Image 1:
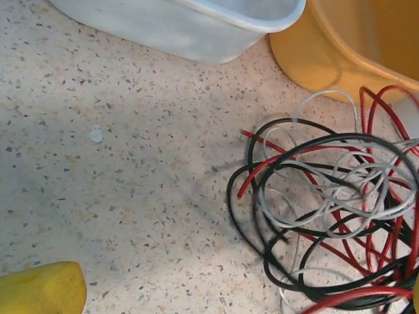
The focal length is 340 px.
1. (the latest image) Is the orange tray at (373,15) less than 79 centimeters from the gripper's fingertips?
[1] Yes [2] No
1
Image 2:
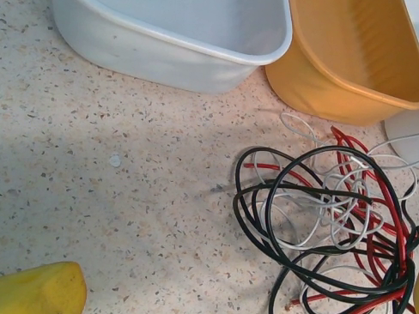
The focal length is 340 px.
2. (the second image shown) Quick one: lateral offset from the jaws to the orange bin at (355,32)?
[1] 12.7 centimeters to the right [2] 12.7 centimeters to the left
1
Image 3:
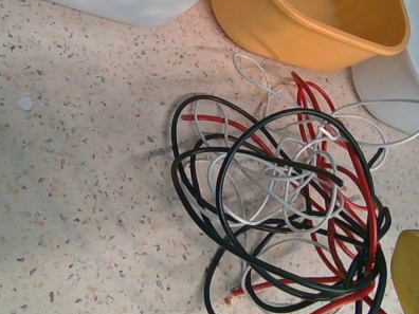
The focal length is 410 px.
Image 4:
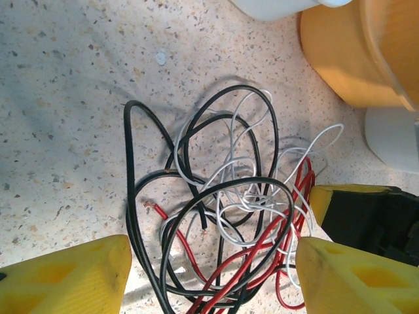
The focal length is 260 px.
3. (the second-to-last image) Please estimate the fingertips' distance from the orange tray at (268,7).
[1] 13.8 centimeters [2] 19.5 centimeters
2
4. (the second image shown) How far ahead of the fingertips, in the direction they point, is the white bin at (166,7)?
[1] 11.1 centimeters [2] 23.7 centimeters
2
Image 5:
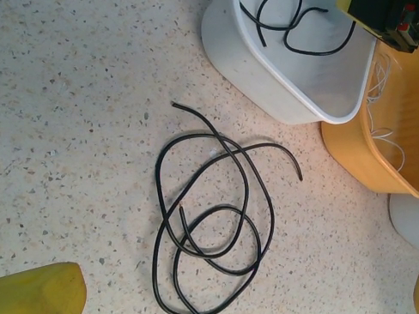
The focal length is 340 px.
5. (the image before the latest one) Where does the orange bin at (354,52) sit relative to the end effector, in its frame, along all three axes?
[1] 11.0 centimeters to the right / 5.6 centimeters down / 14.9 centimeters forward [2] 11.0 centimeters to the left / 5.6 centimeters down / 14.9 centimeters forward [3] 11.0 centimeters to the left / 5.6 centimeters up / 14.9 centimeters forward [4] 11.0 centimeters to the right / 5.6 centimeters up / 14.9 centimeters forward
4
